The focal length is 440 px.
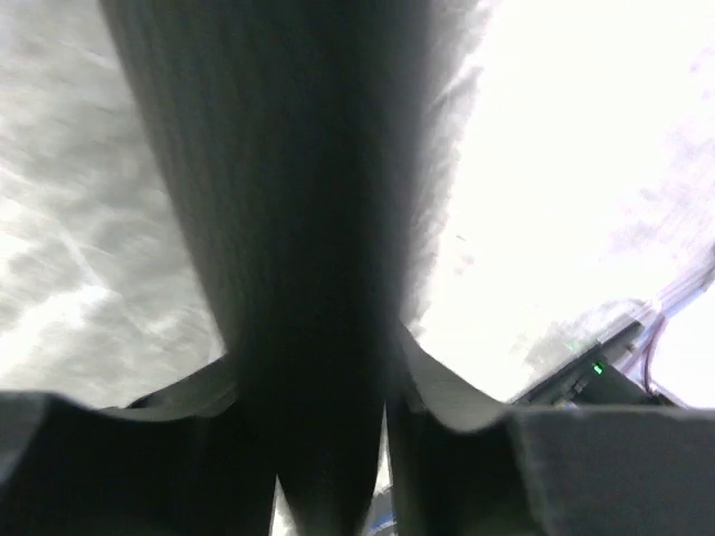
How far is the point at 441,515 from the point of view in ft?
0.200

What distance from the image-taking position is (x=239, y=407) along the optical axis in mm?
80

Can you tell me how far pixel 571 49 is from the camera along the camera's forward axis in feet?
0.657

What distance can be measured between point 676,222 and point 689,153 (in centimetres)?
10.0

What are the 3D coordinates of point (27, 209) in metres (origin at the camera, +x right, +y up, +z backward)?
(-0.090, 0.017, -0.118)

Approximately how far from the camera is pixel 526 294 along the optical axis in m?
0.322

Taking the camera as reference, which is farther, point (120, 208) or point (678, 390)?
point (678, 390)

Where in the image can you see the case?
(303, 201)

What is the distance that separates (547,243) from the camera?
29.5cm

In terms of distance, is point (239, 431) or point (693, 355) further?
point (693, 355)

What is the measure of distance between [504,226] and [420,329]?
0.258ft

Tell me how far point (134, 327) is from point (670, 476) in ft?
0.537

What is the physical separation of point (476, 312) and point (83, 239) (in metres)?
0.233

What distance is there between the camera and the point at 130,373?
0.551ft

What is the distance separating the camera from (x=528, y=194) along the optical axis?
249 millimetres

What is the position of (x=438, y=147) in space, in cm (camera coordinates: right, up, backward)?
(3.6, 5.3, -19.0)

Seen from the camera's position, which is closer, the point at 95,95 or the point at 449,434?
the point at 449,434

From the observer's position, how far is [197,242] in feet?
0.496
